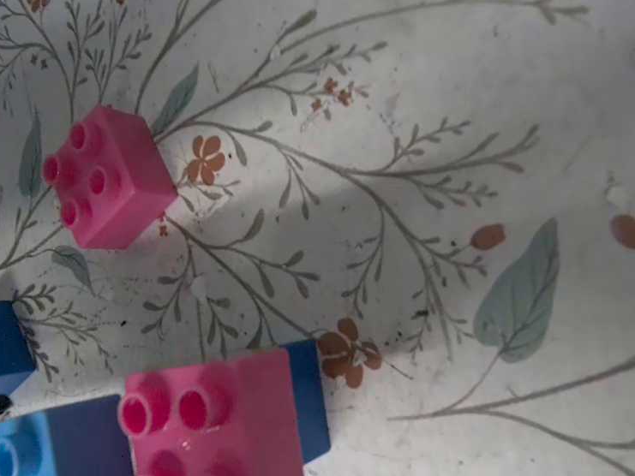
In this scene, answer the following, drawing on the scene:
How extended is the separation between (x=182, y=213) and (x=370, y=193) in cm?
7.0

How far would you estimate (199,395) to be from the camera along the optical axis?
0.11m

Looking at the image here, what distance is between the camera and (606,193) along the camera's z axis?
5.12 inches

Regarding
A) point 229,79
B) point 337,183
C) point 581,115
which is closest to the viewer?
point 581,115

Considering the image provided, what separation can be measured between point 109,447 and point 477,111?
0.11m

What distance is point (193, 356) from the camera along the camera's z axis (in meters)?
0.19

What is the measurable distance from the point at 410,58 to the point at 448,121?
0.063 feet

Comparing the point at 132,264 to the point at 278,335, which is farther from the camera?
the point at 132,264

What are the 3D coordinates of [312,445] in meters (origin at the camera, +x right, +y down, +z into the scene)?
(-0.001, 0.055, 0.158)

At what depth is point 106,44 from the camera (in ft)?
0.71

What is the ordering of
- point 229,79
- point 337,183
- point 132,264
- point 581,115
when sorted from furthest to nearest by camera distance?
point 132,264
point 229,79
point 337,183
point 581,115

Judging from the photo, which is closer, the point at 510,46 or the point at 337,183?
the point at 510,46

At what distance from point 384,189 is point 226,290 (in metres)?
0.06

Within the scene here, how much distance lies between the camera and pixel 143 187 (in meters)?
0.18

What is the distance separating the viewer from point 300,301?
0.17m

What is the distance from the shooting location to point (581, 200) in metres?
0.13

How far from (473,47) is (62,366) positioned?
18.5cm

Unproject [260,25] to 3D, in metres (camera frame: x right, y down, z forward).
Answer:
(-0.017, -0.058, 0.182)

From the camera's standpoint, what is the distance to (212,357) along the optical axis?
0.19 metres

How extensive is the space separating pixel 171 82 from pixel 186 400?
0.12 m

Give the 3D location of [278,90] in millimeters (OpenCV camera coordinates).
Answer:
(-11, -40, 178)

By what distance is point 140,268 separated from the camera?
20.6 cm
